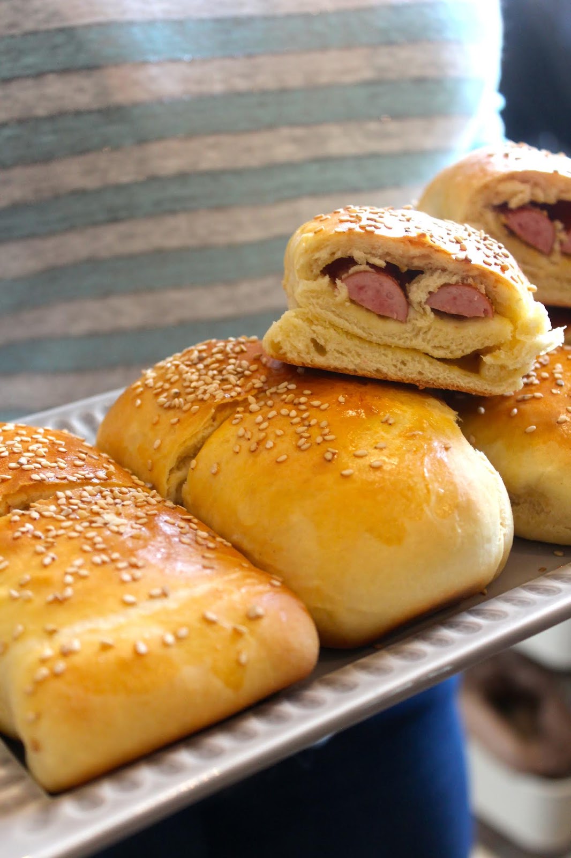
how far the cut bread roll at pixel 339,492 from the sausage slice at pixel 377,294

2.7 inches

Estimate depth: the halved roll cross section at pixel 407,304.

15.6 inches

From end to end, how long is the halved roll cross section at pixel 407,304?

3.5 inches

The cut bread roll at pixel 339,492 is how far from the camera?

14.3 inches

